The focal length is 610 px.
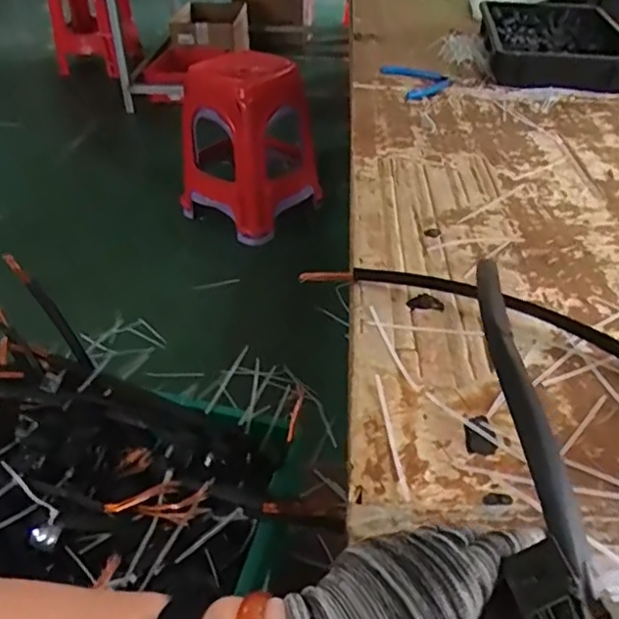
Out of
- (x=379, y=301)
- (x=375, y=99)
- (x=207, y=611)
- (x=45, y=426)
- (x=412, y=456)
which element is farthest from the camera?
(x=375, y=99)

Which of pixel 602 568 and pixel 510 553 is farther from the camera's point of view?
pixel 602 568

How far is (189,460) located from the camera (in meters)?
0.80

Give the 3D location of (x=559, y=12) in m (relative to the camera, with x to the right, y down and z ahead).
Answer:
(0.525, -0.623, 1.244)

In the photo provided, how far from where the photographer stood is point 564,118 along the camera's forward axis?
920mm

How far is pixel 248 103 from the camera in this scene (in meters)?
1.72

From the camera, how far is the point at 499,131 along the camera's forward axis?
891 millimetres

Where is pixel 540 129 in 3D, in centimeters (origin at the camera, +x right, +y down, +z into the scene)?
(34.3, -26.7, 88.9)

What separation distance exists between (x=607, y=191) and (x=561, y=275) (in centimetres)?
21.6

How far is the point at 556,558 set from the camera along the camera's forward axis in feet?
0.92

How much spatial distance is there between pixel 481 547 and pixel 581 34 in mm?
1198

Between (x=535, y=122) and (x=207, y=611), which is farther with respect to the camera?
(x=535, y=122)

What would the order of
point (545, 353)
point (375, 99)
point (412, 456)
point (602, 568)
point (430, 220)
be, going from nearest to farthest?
point (602, 568)
point (412, 456)
point (545, 353)
point (430, 220)
point (375, 99)

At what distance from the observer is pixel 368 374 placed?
1.620ft

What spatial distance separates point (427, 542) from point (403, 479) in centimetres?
11.4

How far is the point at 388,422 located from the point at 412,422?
0.02 metres

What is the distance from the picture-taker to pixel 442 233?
666 millimetres

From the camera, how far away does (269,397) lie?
89.7cm

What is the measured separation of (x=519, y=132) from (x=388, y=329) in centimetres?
49.7

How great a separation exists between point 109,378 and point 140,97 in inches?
83.43

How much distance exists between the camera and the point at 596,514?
0.40 m

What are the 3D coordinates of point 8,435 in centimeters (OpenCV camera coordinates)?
(-41.7, 17.4, 85.9)

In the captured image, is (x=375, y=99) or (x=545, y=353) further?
(x=375, y=99)
